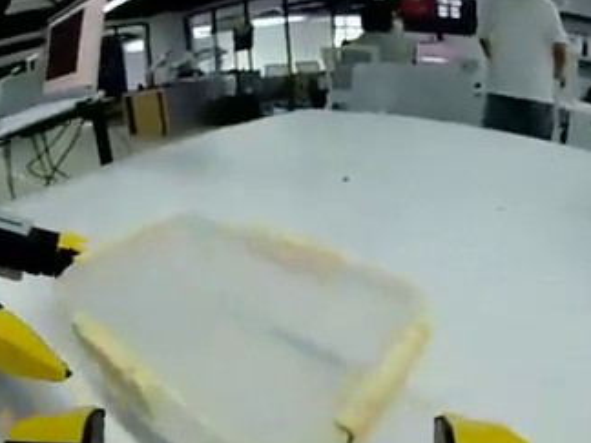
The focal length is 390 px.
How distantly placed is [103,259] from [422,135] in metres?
0.733

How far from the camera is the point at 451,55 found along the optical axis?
2831 mm

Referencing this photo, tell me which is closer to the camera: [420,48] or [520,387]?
[520,387]

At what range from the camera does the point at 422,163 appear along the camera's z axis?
599mm

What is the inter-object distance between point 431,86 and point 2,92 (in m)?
5.903

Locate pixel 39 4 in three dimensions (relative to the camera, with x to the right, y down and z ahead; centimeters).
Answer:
(-359.0, -328.4, 407.5)

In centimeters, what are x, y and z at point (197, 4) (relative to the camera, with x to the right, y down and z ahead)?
(-154.2, -369.5, 565.8)

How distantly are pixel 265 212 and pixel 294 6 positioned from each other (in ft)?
19.511

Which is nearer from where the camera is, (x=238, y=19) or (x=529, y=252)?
(x=529, y=252)

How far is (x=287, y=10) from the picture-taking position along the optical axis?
208.43 inches

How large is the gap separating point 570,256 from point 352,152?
42.9 cm

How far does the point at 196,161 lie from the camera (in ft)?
2.225

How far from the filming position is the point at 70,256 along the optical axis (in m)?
0.226

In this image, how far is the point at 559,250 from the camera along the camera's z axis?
322 millimetres

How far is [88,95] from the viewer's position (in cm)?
68.9

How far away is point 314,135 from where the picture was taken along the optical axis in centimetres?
82.4

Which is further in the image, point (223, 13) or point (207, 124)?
point (223, 13)
